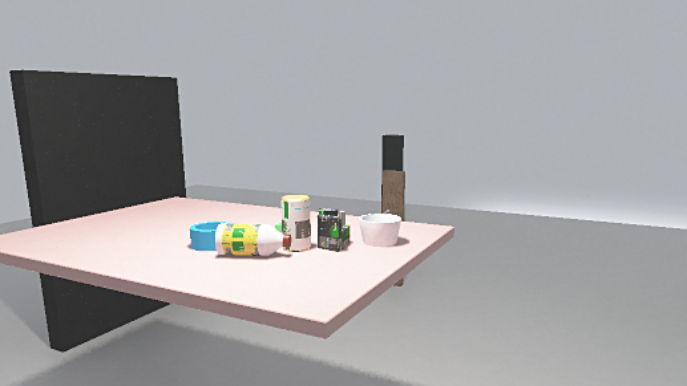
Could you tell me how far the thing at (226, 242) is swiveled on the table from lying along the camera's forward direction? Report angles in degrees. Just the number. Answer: 83
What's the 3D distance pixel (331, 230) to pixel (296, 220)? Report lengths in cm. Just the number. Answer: 8.1
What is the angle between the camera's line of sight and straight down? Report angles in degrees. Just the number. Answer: 80
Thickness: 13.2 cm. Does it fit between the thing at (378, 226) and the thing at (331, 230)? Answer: No
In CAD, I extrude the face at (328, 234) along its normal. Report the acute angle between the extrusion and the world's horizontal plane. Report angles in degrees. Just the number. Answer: 0
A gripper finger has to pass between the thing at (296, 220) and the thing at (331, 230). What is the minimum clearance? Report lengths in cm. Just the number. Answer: 1.6
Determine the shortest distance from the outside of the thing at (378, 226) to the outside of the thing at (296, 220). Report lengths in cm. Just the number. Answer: 11.9
